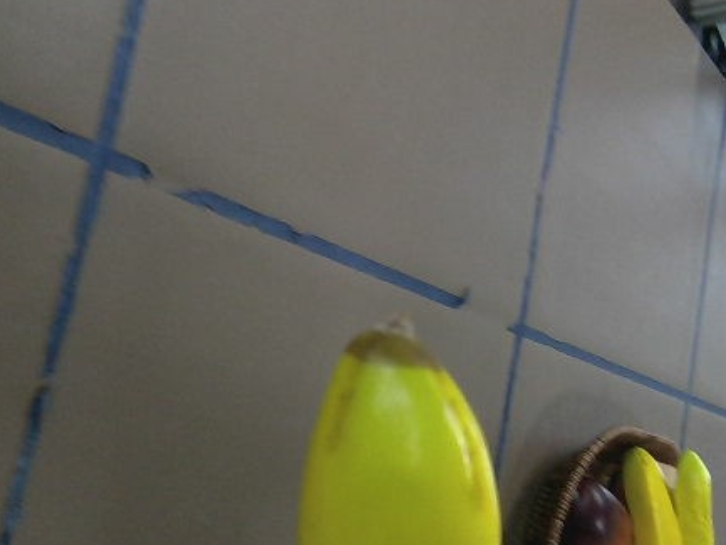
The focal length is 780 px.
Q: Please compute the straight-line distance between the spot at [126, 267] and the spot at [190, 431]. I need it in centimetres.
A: roughly 9.4 cm
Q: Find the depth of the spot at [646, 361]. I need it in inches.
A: roughly 31.5 in
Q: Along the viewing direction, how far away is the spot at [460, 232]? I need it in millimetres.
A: roughly 561 mm
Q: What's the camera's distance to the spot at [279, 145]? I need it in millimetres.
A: roughly 434 mm
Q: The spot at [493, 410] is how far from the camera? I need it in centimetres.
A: roughly 60.5 cm
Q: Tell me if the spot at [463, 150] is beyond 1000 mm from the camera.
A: no
